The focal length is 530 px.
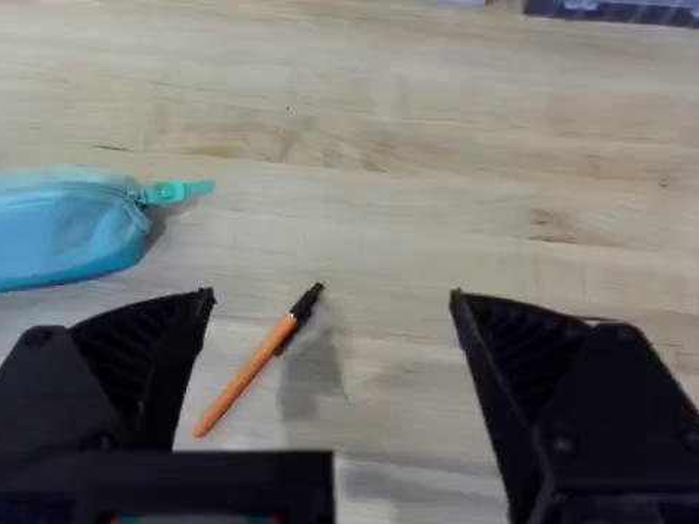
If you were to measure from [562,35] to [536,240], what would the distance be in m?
0.190

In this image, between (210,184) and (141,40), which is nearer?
(210,184)

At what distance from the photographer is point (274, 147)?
44.7 cm

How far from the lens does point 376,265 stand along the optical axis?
16.67 inches

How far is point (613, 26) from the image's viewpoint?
0.471m

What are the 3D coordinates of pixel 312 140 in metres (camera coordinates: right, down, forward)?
(-0.032, -0.103, 0.448)

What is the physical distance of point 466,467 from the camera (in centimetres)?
39.0

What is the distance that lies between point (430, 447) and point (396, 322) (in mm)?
94

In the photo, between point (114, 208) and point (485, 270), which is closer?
point (114, 208)

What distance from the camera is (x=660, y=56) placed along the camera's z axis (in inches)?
18.26

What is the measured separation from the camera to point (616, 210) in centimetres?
43.3

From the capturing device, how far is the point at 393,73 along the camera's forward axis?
0.462 metres

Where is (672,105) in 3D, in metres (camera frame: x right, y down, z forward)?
(0.268, -0.131, 0.453)

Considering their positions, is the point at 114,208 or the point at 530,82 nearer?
the point at 114,208

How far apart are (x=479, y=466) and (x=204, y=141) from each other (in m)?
0.336

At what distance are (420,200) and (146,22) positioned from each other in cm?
29.9

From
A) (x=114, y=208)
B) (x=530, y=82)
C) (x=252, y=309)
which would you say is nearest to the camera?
(x=114, y=208)

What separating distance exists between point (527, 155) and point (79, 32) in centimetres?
41.3

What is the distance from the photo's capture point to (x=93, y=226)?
375mm

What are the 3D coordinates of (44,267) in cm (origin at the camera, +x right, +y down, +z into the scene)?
(-22.6, 0.4, 38.6)

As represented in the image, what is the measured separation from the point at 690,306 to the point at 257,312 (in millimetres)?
331

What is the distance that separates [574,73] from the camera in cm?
46.1

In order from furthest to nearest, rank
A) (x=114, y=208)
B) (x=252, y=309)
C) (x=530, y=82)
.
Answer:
(x=530, y=82) → (x=252, y=309) → (x=114, y=208)
